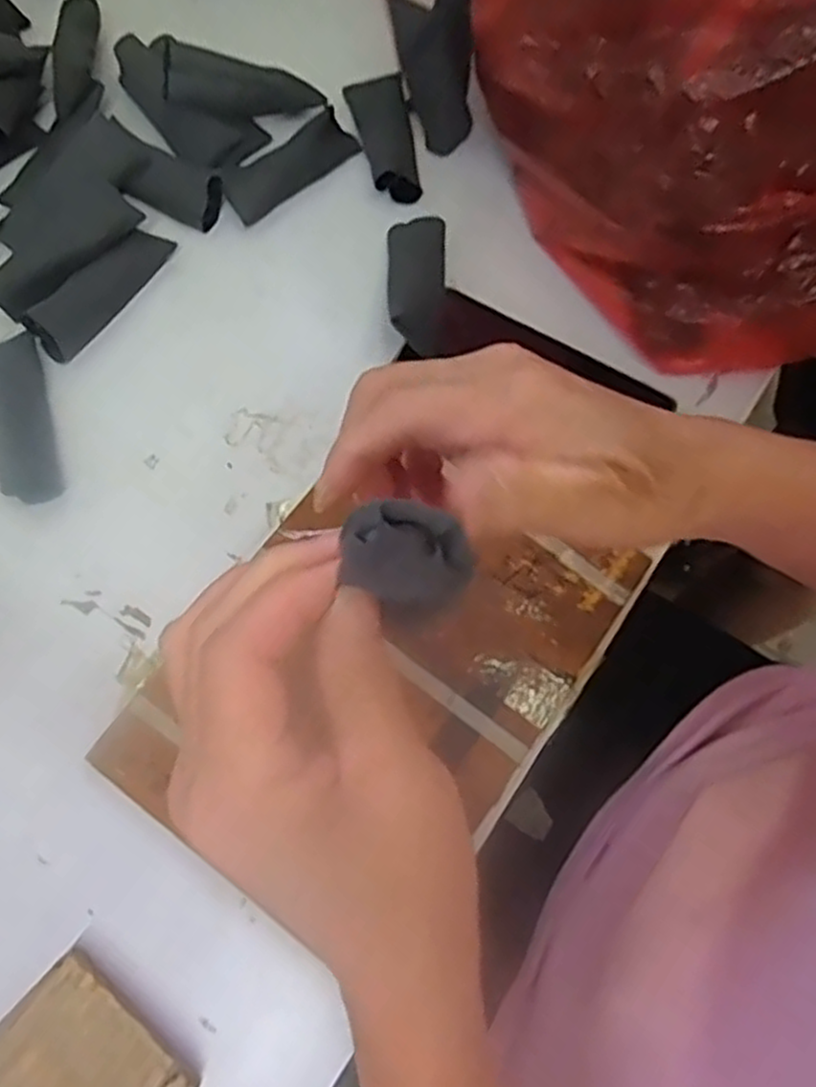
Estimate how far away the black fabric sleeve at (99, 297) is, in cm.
46.9
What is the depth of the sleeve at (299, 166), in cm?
51.0
